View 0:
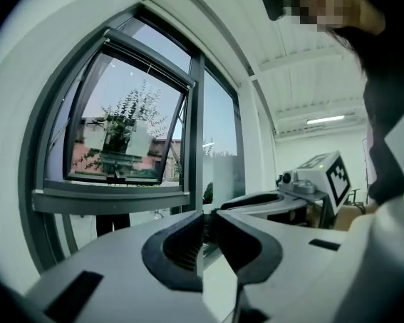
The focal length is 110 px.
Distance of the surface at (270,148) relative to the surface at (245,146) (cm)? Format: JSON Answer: {"estimate_cm": 103}
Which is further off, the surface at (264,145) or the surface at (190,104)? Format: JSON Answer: {"estimate": "surface at (264,145)"}
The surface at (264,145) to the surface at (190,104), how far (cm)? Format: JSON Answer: {"estimate_cm": 185}
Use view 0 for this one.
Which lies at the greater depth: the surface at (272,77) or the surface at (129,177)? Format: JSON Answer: {"estimate": "surface at (272,77)"}
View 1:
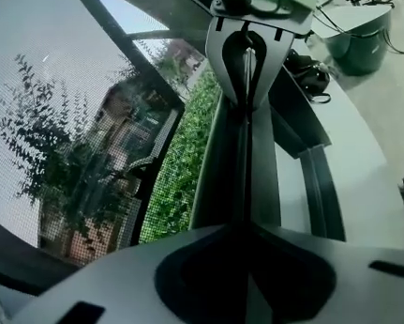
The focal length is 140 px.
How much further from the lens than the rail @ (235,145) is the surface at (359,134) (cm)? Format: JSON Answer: {"estimate_cm": 31}
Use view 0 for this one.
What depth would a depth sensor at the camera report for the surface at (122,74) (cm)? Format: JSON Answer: {"estimate_cm": 39}
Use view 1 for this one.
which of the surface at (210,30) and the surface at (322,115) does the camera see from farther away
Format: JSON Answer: {"estimate": "surface at (322,115)"}
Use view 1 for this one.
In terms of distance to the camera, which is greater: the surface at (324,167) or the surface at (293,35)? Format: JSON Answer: {"estimate": "surface at (324,167)"}
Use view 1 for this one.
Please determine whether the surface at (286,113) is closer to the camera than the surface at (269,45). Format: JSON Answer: {"estimate": false}
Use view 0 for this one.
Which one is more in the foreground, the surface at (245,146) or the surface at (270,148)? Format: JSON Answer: {"estimate": "surface at (245,146)"}
